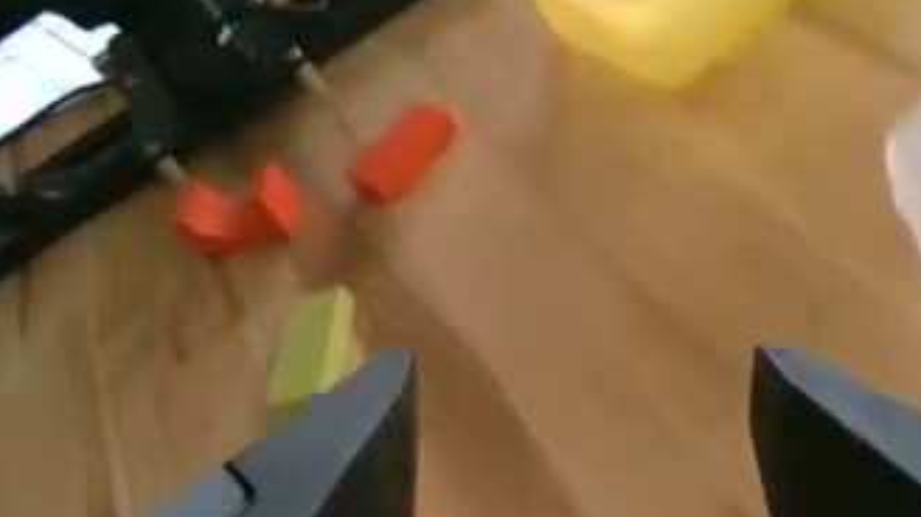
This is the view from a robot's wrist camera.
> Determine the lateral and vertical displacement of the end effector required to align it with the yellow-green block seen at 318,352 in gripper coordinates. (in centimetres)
The gripper should go 9.5 centimetres left and 14.0 centimetres down.
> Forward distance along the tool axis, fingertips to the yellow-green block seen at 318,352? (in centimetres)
26.7 centimetres more.
